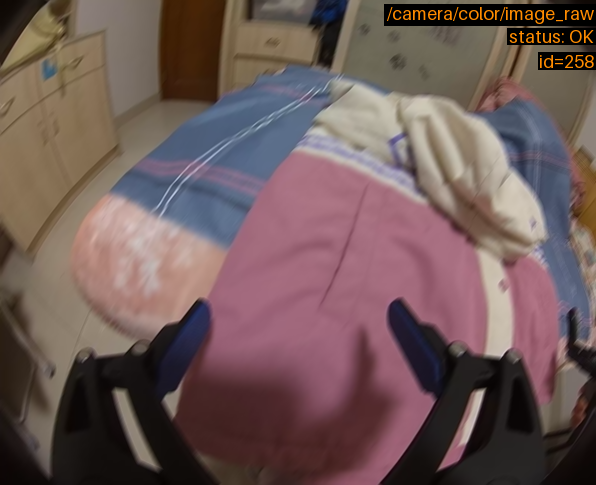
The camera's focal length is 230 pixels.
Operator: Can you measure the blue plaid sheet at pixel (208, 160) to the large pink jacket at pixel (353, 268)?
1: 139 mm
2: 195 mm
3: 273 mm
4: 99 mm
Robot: 2
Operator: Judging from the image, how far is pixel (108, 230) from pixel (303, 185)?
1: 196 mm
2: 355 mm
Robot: 1
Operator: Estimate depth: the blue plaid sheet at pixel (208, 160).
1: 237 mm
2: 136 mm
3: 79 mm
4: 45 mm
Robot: 1
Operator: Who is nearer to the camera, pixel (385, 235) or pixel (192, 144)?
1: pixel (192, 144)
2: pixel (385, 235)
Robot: 2
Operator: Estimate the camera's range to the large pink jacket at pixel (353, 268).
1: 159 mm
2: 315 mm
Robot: 1
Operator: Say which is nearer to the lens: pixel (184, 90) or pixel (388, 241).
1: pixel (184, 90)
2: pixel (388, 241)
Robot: 2
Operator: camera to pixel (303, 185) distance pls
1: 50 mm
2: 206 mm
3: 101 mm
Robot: 2
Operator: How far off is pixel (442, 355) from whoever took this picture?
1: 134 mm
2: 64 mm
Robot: 2
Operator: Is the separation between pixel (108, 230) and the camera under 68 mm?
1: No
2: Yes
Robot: 1
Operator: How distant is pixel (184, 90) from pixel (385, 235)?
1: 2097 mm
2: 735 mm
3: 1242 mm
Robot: 1
